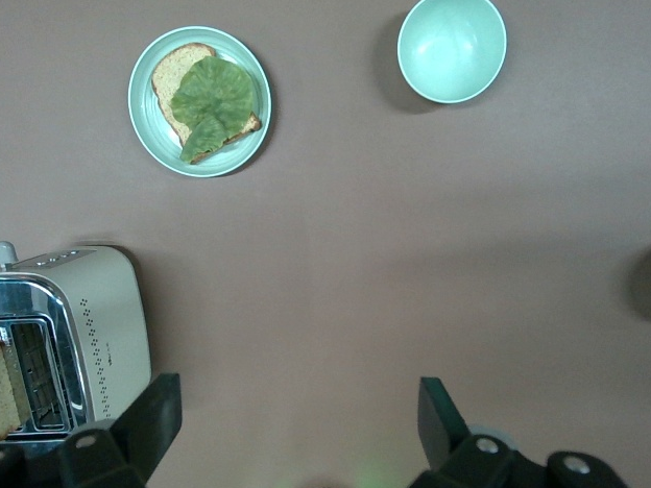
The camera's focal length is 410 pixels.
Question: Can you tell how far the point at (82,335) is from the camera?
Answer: 19.0 in

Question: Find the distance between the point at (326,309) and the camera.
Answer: 24.9 in

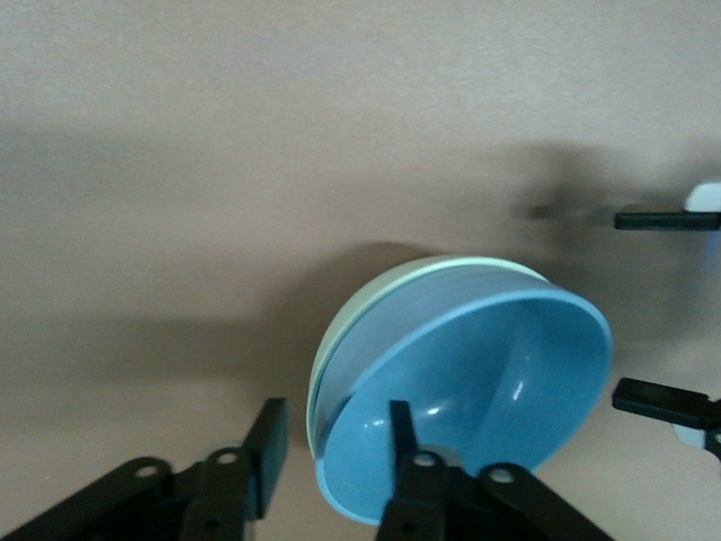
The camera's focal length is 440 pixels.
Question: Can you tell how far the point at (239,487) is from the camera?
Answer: 4.0 in

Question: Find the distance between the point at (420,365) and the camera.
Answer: 9.0 in

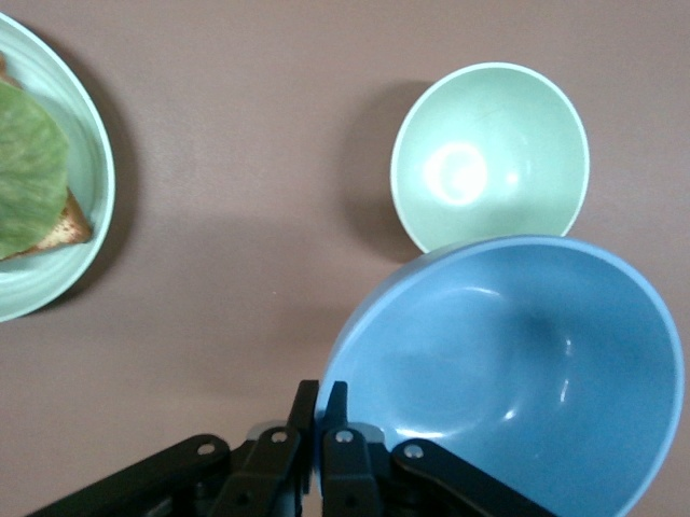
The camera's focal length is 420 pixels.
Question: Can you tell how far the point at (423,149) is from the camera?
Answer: 11.8 in

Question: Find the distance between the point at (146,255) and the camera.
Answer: 11.8 in

